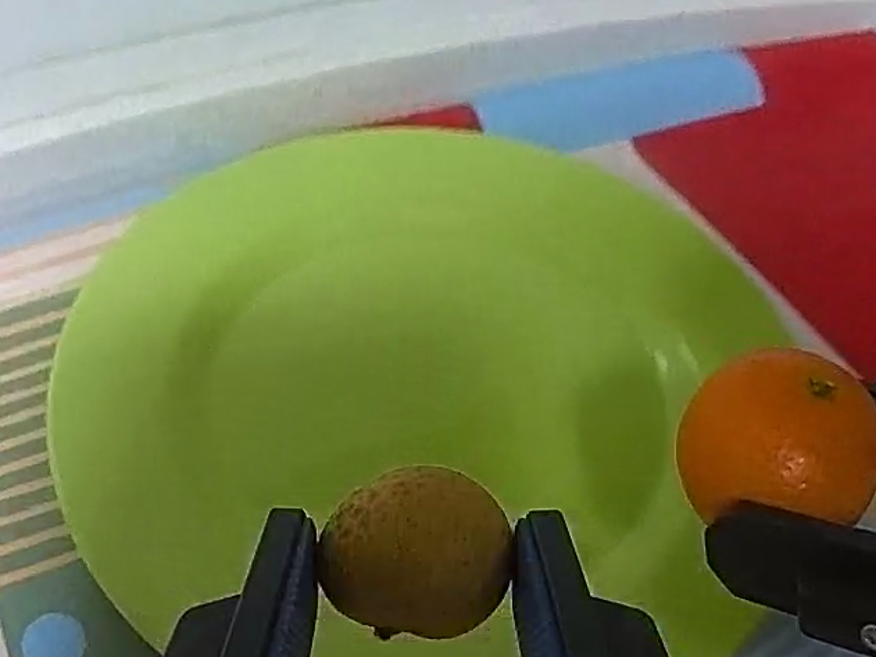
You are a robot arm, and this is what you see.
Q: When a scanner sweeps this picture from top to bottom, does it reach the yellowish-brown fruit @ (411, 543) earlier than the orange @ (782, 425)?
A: no
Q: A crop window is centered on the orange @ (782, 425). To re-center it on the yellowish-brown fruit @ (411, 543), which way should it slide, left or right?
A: left
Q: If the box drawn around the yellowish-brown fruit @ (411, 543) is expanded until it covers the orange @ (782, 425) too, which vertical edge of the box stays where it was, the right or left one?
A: left
